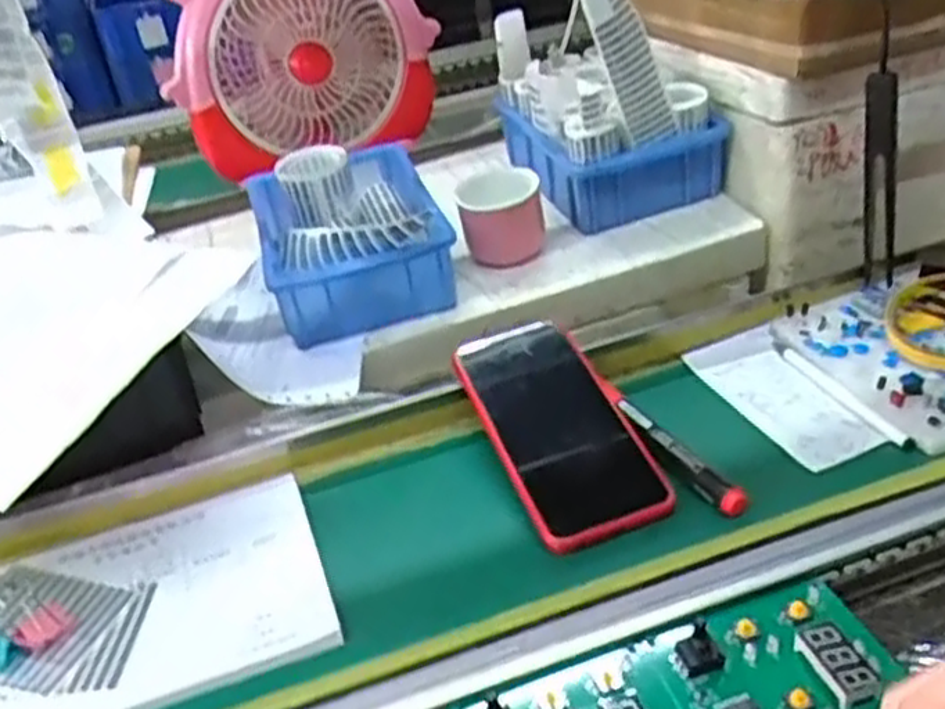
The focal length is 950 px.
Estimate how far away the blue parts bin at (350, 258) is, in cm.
70.8
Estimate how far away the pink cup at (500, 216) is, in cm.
69.7
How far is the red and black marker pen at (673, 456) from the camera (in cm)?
55.3
